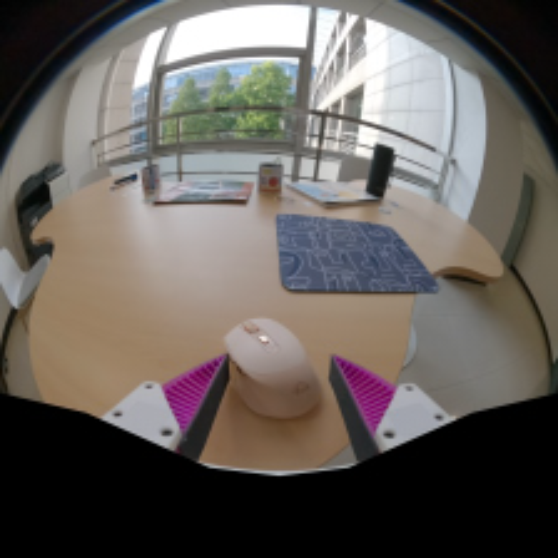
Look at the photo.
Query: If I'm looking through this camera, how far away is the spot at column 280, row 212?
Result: 49.8 centimeters
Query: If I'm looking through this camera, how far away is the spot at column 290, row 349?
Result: 17.5 centimeters
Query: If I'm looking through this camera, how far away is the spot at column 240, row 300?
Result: 27.5 centimeters
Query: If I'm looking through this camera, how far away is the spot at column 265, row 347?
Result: 17.2 centimeters
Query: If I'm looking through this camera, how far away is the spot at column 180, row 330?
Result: 22.9 centimeters
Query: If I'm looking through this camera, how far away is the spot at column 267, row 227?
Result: 43.4 centimeters
